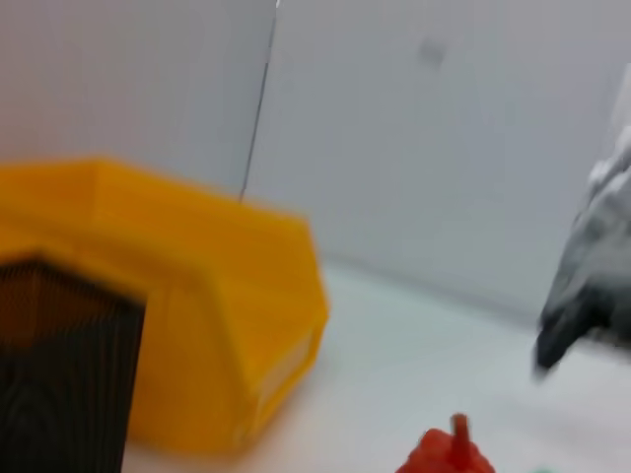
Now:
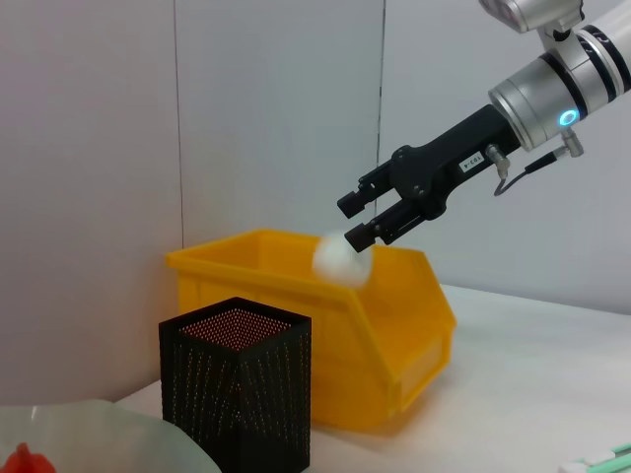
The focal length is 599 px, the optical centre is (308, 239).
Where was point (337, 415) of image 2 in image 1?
[168, 424]
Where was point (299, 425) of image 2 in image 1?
[108, 447]
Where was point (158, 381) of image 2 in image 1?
out of view
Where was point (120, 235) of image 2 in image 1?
out of view
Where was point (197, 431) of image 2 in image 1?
out of view
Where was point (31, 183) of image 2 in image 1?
out of view
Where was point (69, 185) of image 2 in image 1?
out of view
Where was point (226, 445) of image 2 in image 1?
out of view
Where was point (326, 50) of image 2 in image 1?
out of view
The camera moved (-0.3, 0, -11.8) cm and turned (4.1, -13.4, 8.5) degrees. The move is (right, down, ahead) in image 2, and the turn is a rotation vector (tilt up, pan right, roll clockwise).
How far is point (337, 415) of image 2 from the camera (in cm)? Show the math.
In image 1: (168, 424)
Lens distortion: small
With the camera's turn undone = (168, 424) rotated by (-4.1, 13.4, -8.5) degrees = (340, 476)
Parallax in y = 476 - 415 = 61 px
Pixels from centre = 476 - 239 = 237 px
Depth = (focal length · move down - pixels from centre · move ahead) / parallax = (599 · 0 - 237 · (-11.8)) / 61 = (0 - (-2796.6)) / 61 = 2796.6 / 61 = 45.8 cm
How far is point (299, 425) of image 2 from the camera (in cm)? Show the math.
In image 1: (108, 447)
Lens distortion: small
With the camera's turn undone = (108, 447) rotated by (-4.1, 13.4, -8.5) degrees = (286, 503)
Parallax in y = 503 - 425 = 78 px
Pixels from centre = 503 - 239 = 264 px
Depth = (focal length · move down - pixels from centre · move ahead) / parallax = (599 · 0 - 264 · (-11.8)) / 78 = (0 - (-3115.2)) / 78 = 3115.2 / 78 = 39.9 cm
